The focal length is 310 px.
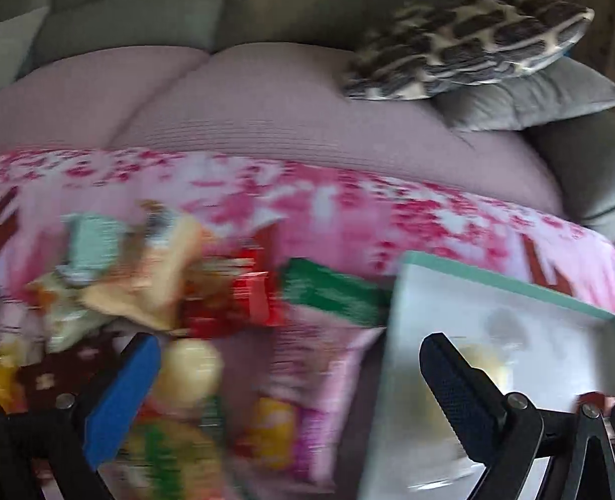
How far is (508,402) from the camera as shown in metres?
0.064

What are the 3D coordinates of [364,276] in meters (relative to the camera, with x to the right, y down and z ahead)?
(0.043, 0.020, 0.233)

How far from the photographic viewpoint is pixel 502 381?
143 millimetres

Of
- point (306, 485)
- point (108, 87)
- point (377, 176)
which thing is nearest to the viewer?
point (306, 485)

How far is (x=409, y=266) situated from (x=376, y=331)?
6.8 centimetres

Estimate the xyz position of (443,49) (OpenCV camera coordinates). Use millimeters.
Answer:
(197, -279, 335)

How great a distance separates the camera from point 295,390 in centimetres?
14.2

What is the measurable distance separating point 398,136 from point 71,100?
1.994 ft

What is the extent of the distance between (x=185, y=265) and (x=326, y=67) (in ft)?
1.582

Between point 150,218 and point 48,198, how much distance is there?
0.173 metres

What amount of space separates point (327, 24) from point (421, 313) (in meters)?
0.759

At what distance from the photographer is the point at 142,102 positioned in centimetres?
44.7

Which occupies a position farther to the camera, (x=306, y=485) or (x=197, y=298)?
(x=197, y=298)

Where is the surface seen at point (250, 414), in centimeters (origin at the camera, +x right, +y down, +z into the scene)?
(-2.8, 8.3, 13.8)

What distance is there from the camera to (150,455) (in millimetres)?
112

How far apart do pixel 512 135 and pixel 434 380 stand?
52.9 centimetres

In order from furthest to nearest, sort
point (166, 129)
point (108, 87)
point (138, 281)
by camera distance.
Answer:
point (108, 87)
point (166, 129)
point (138, 281)

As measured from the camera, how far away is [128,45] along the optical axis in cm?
65.1

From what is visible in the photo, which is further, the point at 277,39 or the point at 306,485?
the point at 277,39

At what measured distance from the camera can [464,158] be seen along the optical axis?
1.204 feet

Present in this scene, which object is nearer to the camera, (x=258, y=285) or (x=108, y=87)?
(x=258, y=285)

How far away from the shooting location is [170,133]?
0.356m

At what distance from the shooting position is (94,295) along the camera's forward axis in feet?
0.491
